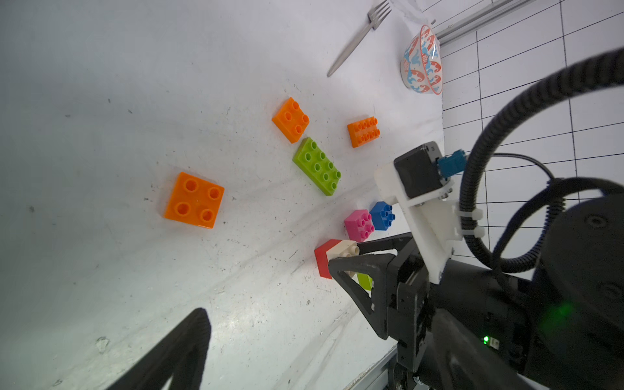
<question>In this picture, how far from the camera is the spot at [265, 94] (centimetres)?</question>
<answer>21.3 cm</answer>
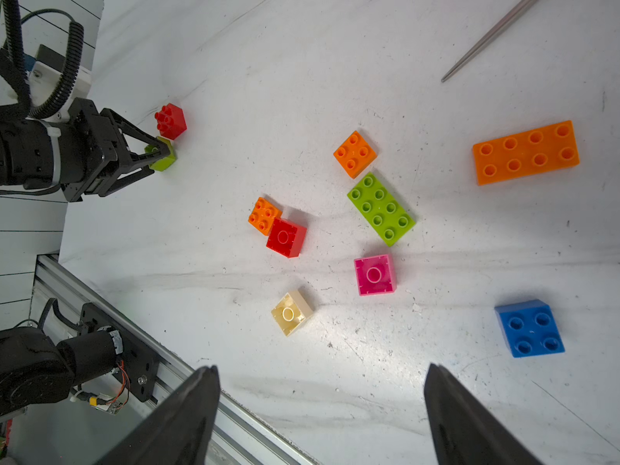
<question>In this picture, how far from the camera is the spot at [614, 115] (centimetres)?</question>
<answer>17.7 cm</answer>
